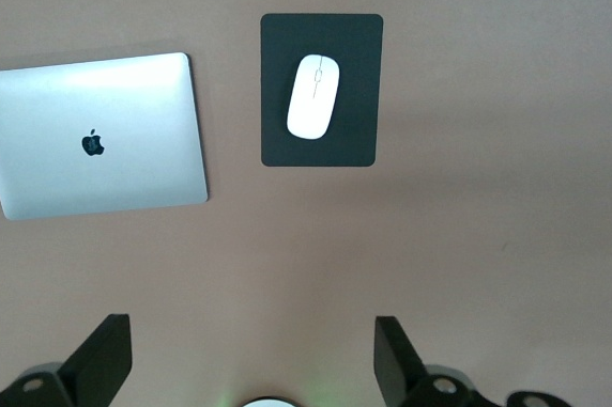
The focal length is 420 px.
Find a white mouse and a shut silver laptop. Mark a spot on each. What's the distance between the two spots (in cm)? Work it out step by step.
White mouse: pixel (315, 96), depth ≈ 55.3 cm
Shut silver laptop: pixel (94, 149), depth ≈ 58.4 cm
Difference across the image ≈ 31.6 cm
Depth difference = 58.4 - 55.3 = 3.1 cm
Distance = √(difference across the image² + depth difference²) = √(31.6² + 3.1²) = 31.8 cm
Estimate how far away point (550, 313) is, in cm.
67.3
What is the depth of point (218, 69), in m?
0.57
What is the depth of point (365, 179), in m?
0.61
